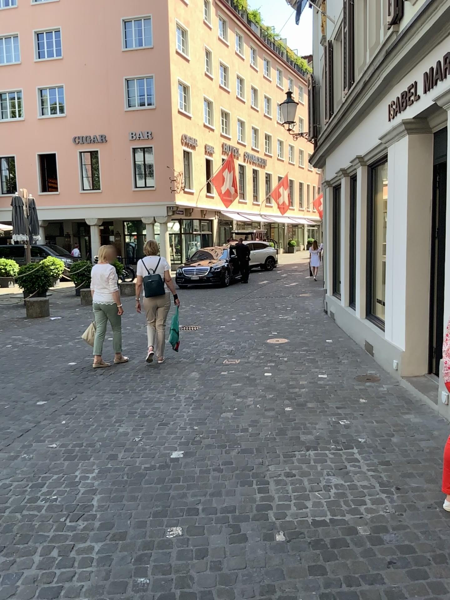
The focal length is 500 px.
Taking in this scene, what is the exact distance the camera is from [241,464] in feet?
11.5

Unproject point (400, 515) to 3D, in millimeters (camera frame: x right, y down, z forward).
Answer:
(971, 1207, 2779)

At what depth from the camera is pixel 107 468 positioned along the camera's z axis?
3.56 m

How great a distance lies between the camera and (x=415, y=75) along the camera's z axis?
4.76 m

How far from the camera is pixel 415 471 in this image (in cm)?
330

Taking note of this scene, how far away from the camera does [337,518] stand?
279 centimetres

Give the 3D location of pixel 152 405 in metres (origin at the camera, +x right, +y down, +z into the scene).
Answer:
(-0.72, 1.05, 4.89)

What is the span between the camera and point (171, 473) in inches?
135

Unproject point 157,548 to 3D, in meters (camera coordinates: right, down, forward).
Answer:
(-0.36, 1.30, 2.61)

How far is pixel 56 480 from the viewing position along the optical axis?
3.42m

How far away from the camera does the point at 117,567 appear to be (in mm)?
2477

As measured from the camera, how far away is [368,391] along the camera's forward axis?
495 cm

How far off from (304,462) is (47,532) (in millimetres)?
1715

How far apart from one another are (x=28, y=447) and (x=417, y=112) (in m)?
4.40
